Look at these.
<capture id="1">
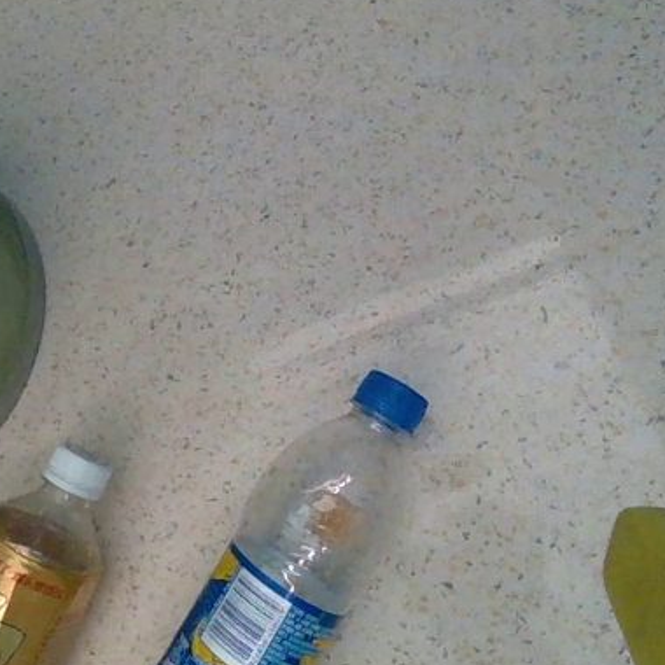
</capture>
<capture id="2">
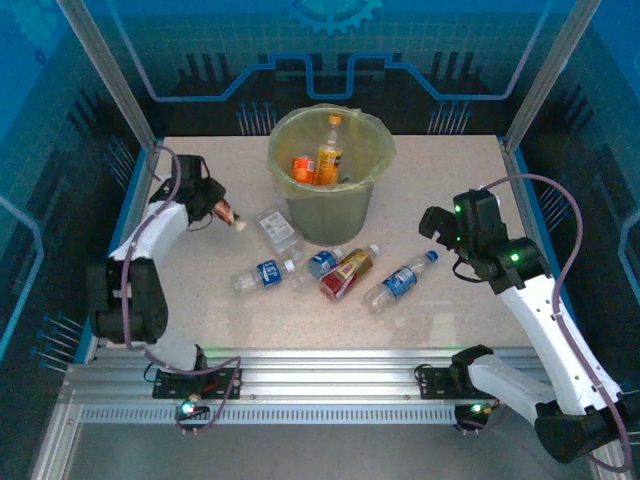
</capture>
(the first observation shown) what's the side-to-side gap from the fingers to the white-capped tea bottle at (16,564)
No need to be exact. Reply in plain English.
11 centimetres left to line up with the white-capped tea bottle at (16,564).
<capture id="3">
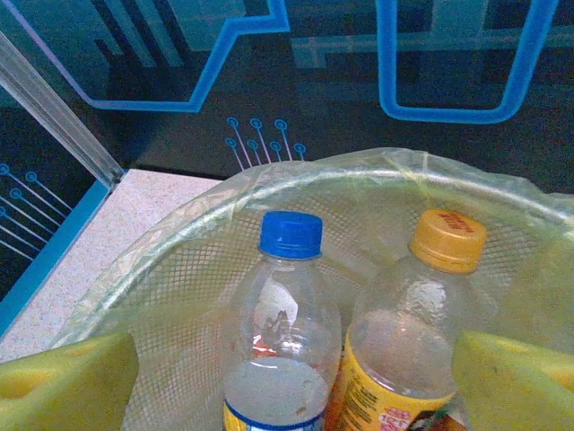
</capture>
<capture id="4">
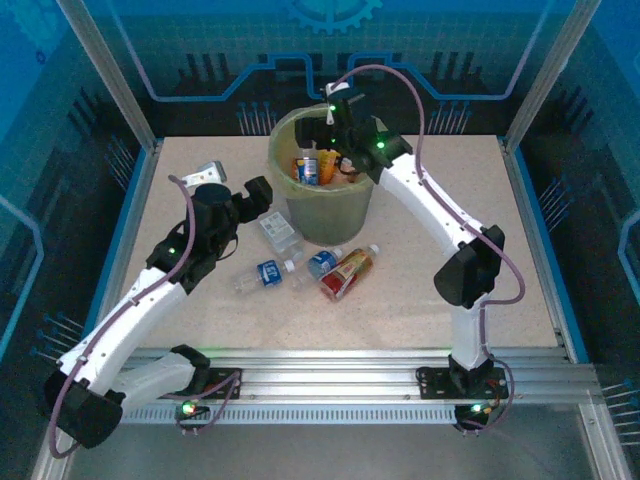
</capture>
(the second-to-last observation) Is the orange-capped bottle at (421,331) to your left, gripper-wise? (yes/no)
no
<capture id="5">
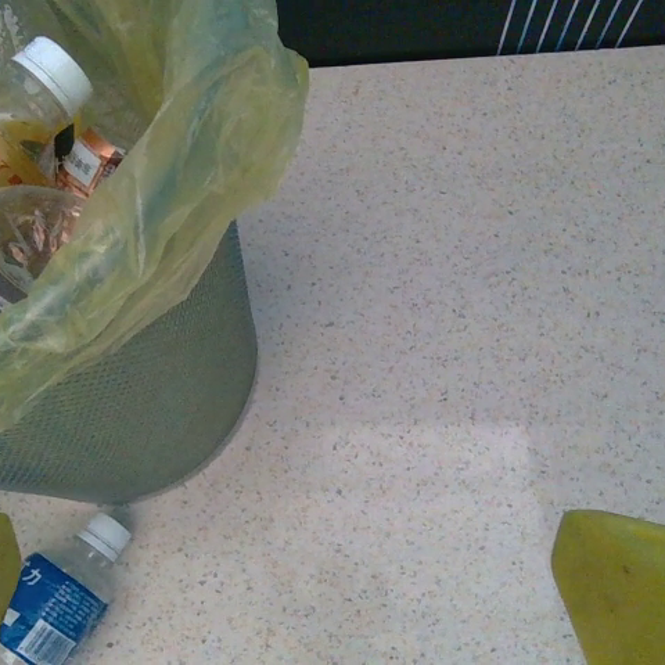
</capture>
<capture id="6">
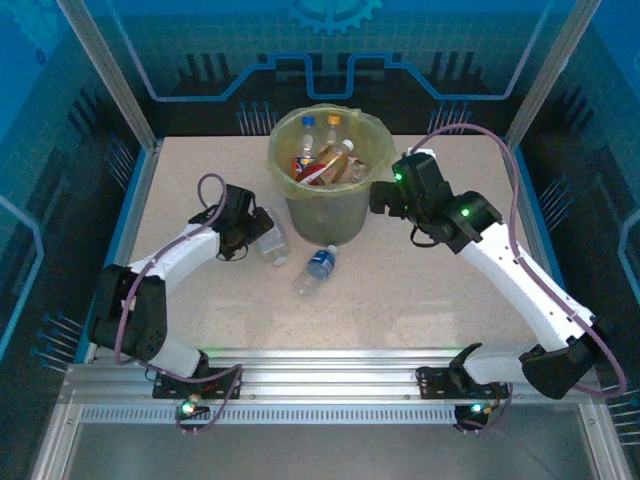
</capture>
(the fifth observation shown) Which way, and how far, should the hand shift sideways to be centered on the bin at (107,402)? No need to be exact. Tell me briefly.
6 centimetres left or so.
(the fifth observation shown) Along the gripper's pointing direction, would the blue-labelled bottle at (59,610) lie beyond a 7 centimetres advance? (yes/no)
yes
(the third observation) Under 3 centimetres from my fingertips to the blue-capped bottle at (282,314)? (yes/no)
no
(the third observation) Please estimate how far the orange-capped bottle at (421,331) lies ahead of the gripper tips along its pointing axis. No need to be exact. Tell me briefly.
6 centimetres.
